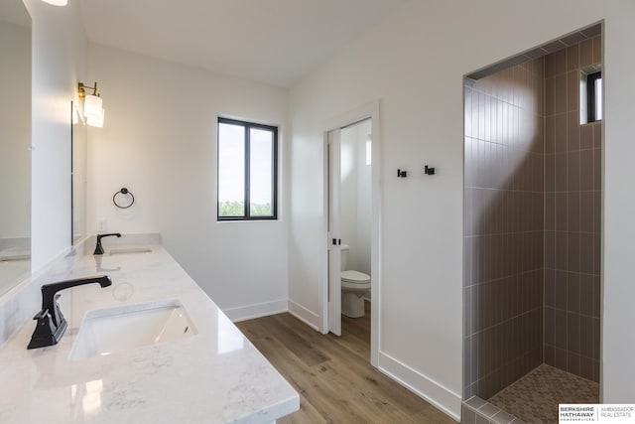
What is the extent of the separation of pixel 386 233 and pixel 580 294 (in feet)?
5.07

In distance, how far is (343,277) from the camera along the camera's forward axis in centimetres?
349

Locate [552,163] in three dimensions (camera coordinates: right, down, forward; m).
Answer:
(1.89, -0.39, 2.48)

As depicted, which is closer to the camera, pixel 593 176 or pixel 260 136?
pixel 593 176

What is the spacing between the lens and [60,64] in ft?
5.24

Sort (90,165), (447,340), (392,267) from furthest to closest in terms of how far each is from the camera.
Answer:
(90,165), (392,267), (447,340)

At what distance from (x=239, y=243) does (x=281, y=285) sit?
2.43 ft

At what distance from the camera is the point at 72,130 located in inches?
75.4

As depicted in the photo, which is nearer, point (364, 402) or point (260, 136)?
point (364, 402)

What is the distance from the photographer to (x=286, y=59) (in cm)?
301

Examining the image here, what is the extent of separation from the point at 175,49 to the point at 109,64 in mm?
601

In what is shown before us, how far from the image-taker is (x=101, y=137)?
277 cm

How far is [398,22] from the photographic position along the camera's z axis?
223 cm

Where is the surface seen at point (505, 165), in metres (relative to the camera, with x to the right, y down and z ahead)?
(1.27, -0.32, 2.09)

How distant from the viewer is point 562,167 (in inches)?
95.9

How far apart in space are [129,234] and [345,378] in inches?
89.7

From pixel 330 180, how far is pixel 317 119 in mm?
642

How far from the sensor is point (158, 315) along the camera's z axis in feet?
4.01

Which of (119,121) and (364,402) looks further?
(119,121)

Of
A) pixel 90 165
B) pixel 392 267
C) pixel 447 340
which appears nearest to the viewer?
pixel 447 340

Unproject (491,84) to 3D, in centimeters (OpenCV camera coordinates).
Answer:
(111, -81, 197)

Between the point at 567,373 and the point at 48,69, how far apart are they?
3761mm

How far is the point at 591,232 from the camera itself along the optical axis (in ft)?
7.54
